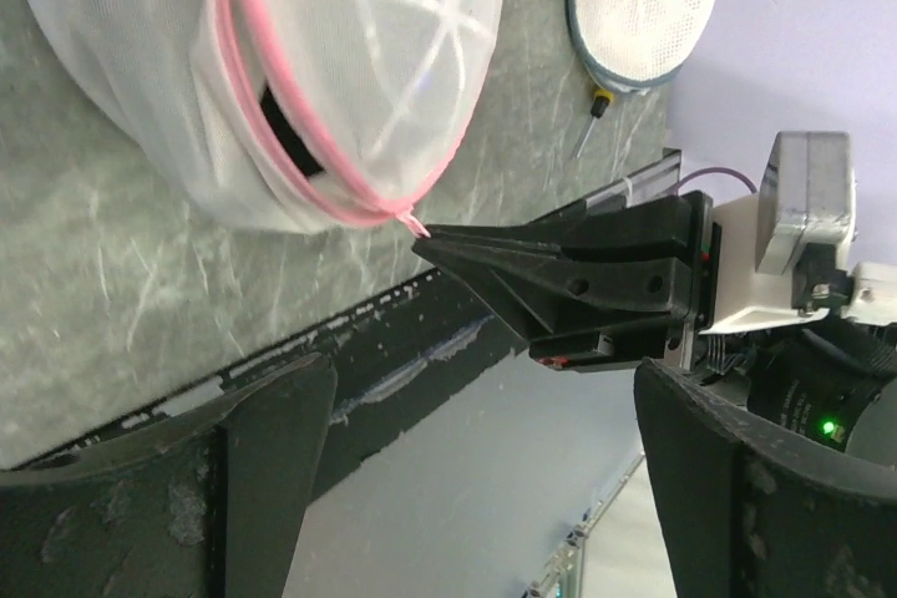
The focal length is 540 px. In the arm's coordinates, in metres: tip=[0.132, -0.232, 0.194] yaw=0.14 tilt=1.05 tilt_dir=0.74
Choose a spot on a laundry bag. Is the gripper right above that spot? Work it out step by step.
Laundry bag: pixel (290, 102)
Where the gripper would land: (165, 253)
Offset right in the picture: about -0.001 m
Offset up in the picture: about 0.068 m
Picture right, in the arm's axes = (cos(yaw), sin(yaw)) = (cos(0.14), sin(0.14)) = (0.990, 0.140)
Picture up, in the arm's axes = (-sin(yaw), cos(yaw)) = (-0.140, 0.990)
Move = offset right * picture right + offset up * picture up = -0.001 * (0.990, 0.140) + 0.068 * (-0.140, 0.990) = (-0.011, 0.067) m
Goal = tip + move = (0.132, -0.232) + (-0.011, 0.067) = (0.121, -0.165) m
Length of the move = sqrt((-0.011)^2 + 0.067^2) = 0.068 m
Lined up (within 0.02 m)? 0.068 >= 0.02, so no
